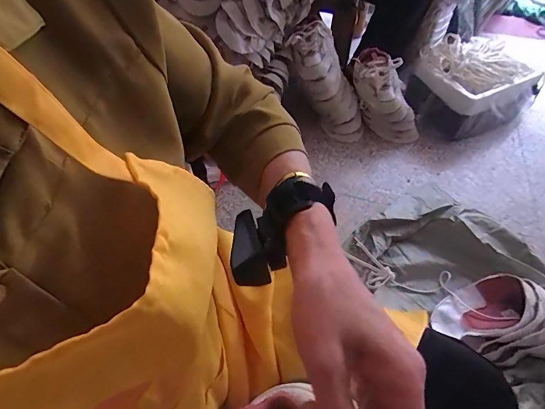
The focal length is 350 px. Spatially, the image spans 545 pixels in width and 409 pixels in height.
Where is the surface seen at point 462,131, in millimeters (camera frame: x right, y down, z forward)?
(517, -198, 950)

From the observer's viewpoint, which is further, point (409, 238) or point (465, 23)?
point (465, 23)

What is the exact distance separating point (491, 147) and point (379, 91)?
34.6 cm

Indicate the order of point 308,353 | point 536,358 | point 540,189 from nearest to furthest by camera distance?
point 308,353 < point 536,358 < point 540,189

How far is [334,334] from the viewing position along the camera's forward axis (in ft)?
0.60

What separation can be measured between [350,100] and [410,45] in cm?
22.4

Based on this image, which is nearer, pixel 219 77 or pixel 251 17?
pixel 219 77

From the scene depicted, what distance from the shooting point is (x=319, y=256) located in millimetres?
205

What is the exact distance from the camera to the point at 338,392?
17.4cm

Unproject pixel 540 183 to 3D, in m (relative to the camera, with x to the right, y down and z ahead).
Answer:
(0.678, -0.052, 0.881)

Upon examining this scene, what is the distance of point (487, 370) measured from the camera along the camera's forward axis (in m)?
0.30

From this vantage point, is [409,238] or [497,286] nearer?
[497,286]

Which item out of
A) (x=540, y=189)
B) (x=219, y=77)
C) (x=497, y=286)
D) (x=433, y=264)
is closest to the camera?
(x=219, y=77)

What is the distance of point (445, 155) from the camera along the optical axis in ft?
3.06

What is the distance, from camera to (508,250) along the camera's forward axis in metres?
0.74

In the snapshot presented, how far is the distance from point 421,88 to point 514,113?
0.28m

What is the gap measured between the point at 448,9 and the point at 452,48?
0.325 feet

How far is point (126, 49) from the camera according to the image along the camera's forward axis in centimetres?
21.5

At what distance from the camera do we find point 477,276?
2.329 feet

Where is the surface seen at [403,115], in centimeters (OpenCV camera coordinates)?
(35.8, -24.4, 95.0)

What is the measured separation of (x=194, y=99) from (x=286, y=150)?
0.10 metres

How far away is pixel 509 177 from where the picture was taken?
0.90 m

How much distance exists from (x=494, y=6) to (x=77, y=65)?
1.29 metres
